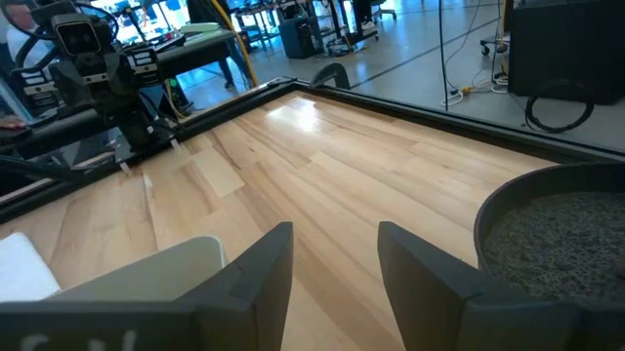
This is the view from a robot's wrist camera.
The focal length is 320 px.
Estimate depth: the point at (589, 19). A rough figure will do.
65 inches
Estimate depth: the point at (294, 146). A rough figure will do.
20 inches
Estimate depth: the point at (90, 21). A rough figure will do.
18 inches
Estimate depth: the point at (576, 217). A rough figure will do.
6 inches
